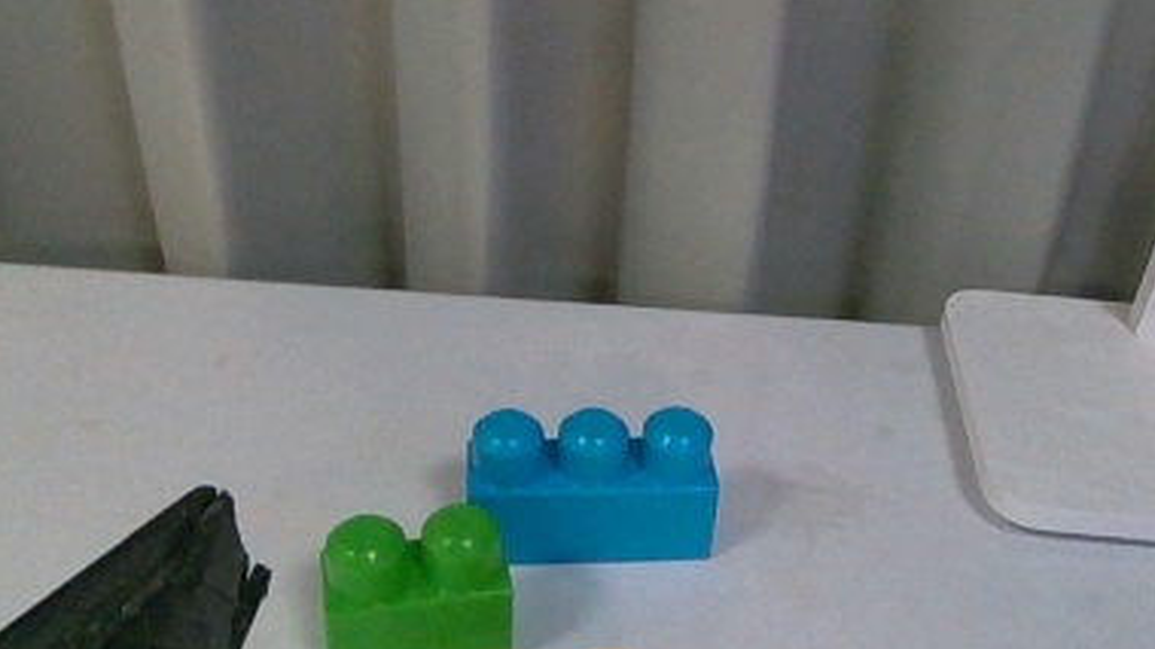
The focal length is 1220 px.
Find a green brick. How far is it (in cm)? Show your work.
Position in the image: (415, 607)
Edge pixels: (324, 604), (509, 583)
Size in the image = sqrt((509 - 324)**2 + (604 - 583)**2) = 186 px
Actual size ~ 6.3 cm
Depth = focal length * actual size / size in the image = 1220 * 6.3 / 186 = 41.3 cm
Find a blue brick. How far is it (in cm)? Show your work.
Position in the image: (592, 495)
Edge pixels: (467, 485), (717, 485)
Size in the image = 717 - 467 = 250 px
Actual size ~ 9.6 cm
Depth = focal length * actual size / size in the image = 1220 * 9.6 / 250 = 46.8 cm
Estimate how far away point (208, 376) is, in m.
0.588
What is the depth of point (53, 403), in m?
0.564
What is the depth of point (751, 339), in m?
0.644
